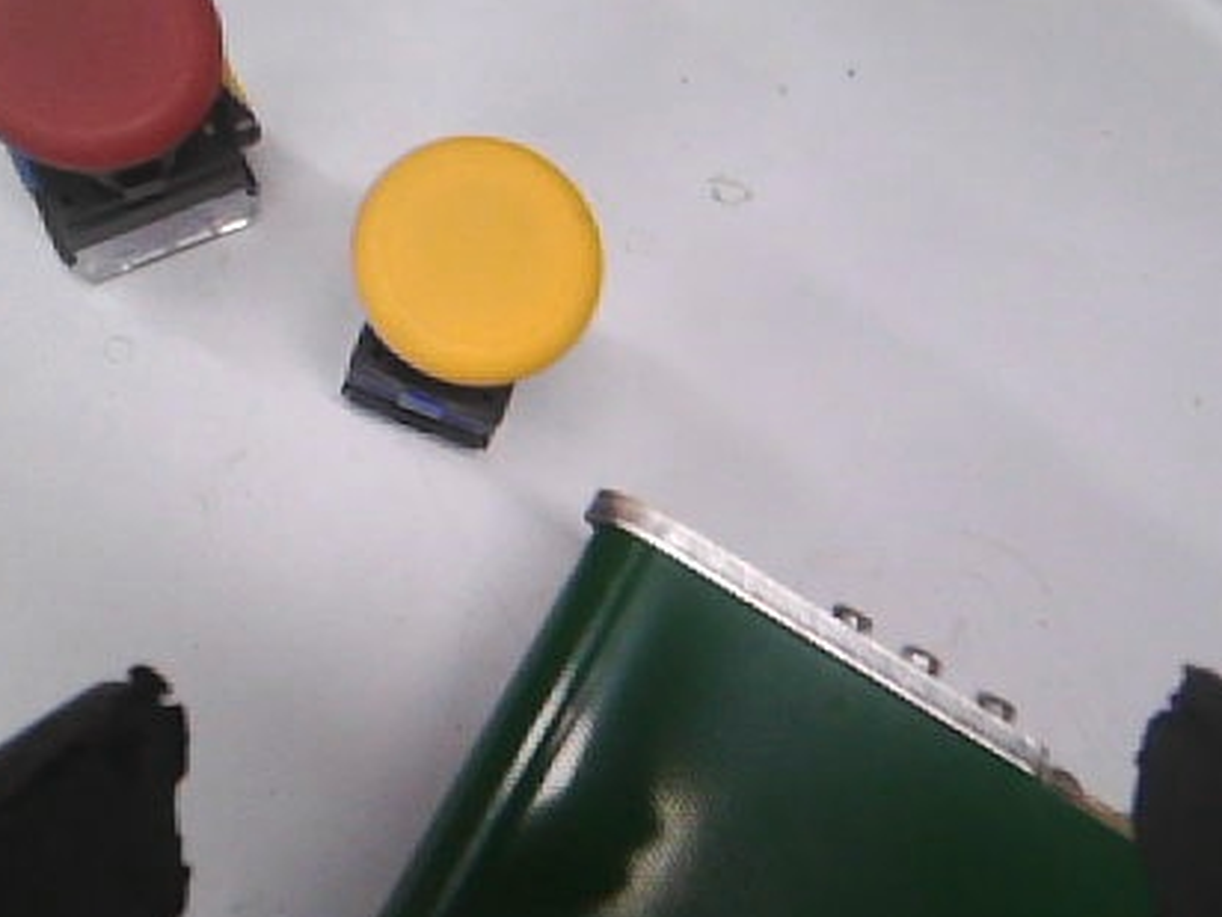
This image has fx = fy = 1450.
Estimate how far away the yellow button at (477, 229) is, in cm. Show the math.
Real span ≈ 3.8 cm
Edges: (477, 137), (477, 384)
Span in pixels = 384 − 137 = 247 px
Depth = focal length × real span ÷ span in pixels = 1450 × 3.8 ÷ 247 = 22.3 cm
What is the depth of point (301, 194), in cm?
28.9
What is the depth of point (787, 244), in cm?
30.9
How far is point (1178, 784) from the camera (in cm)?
10.7
